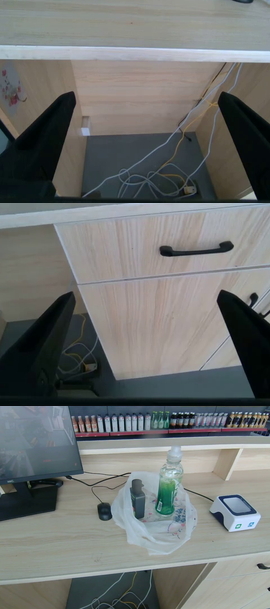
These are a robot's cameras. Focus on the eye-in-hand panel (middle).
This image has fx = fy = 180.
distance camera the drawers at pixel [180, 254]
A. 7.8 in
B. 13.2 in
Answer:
B.
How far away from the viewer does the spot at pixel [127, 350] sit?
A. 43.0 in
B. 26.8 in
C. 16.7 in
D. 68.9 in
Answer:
B.
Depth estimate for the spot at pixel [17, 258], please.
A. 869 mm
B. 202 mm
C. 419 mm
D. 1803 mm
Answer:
A.
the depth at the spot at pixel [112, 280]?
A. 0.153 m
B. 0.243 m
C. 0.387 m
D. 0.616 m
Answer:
C.
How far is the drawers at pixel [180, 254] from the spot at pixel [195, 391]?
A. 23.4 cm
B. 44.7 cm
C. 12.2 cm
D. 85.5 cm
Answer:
D.
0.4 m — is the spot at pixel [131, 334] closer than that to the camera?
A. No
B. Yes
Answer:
A.
